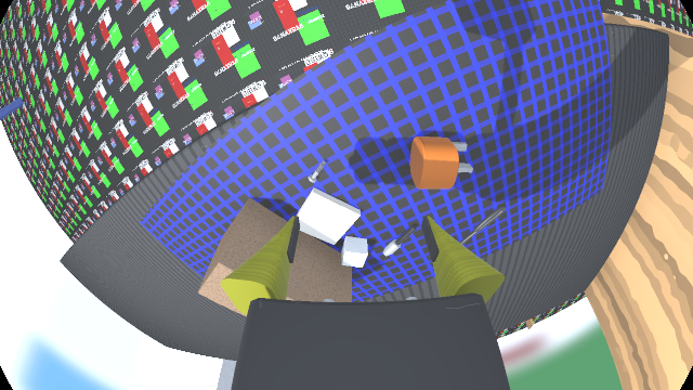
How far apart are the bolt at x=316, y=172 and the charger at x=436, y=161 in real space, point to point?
10 cm

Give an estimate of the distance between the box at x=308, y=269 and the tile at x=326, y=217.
6 cm

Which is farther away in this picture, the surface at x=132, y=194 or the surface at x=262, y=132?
the surface at x=132, y=194

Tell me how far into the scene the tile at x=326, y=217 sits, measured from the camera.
24 cm

